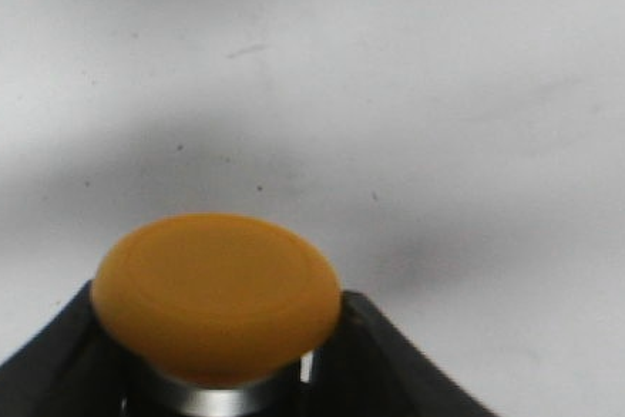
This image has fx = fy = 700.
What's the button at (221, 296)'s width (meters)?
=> 0.038 meters.
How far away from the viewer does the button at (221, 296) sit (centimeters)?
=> 10.4 centimeters.
